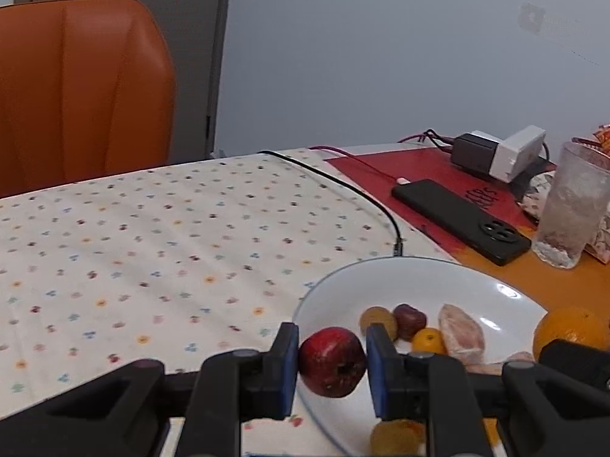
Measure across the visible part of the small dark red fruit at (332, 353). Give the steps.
Actual span ≈ 2.3 cm
Endpoints: (332, 326), (332, 398)
Span in pixels = 398 − 326 = 72 px
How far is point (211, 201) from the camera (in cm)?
45.3
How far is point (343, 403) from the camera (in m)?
0.261
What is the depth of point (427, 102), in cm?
105.0
